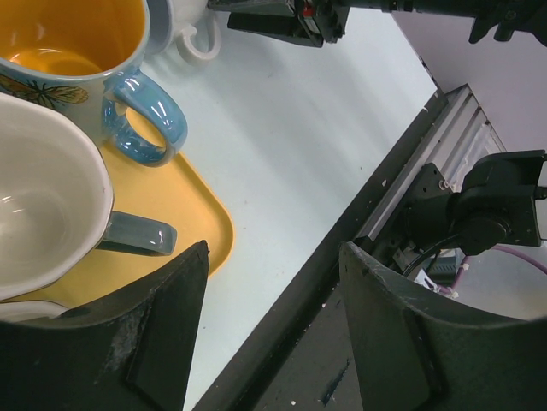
### Which way should I slide the picture under the crop box to centre the handle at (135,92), left or right?
Right

### If you cut the picture in two and binned the half with the handle, which half, right or left, did you bin?
Left

